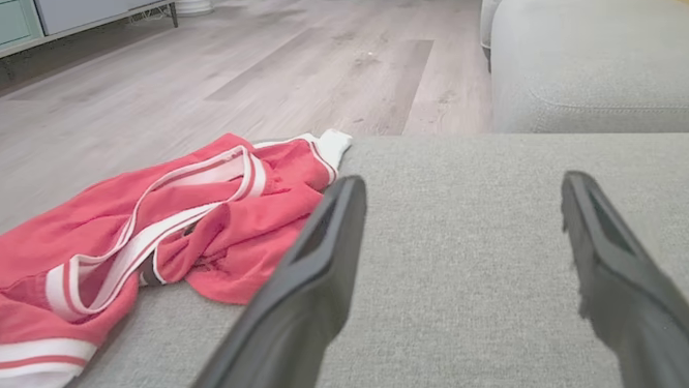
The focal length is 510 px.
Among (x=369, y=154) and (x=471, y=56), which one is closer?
(x=369, y=154)

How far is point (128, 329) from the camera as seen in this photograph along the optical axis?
336 millimetres

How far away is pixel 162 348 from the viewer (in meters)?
0.317

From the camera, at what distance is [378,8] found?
11.023 ft

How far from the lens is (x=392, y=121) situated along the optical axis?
1561 mm

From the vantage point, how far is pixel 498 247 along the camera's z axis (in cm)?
33.4

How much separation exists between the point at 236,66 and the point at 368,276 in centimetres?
207.3

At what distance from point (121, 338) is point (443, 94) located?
156.1 cm

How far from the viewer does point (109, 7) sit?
8.349ft

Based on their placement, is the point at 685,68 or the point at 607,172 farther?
the point at 685,68

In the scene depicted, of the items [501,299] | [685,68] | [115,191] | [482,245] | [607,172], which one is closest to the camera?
[501,299]

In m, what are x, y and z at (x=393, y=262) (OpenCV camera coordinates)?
(0.033, 0.045, 0.340)

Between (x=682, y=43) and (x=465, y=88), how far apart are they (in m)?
1.032

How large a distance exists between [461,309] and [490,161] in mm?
194

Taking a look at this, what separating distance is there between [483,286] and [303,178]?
17.3cm

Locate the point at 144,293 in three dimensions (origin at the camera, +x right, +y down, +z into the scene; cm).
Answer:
(-12.4, 6.2, 36.2)

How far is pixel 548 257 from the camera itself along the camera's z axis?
1.037 ft

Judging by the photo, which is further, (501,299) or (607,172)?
(607,172)

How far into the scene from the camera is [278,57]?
234.5 cm

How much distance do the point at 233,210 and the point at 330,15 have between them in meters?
3.095

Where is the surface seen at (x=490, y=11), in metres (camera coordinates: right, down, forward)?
(0.542, -0.689, 1.797)

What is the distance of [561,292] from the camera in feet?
0.950

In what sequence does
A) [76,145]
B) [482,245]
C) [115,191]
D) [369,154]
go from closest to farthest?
1. [482,245]
2. [115,191]
3. [369,154]
4. [76,145]
